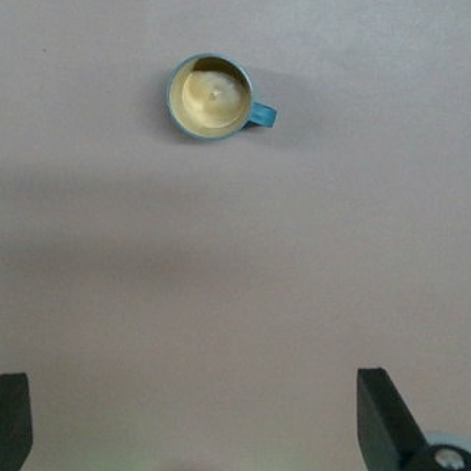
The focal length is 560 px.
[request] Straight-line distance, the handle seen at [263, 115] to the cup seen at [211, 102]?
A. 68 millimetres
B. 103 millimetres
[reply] A
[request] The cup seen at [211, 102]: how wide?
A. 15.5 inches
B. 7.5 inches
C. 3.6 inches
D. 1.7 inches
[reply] C
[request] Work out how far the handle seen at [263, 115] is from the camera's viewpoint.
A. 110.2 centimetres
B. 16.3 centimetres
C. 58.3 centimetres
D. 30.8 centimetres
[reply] C
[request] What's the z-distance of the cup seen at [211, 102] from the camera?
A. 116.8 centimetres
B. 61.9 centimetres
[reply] B
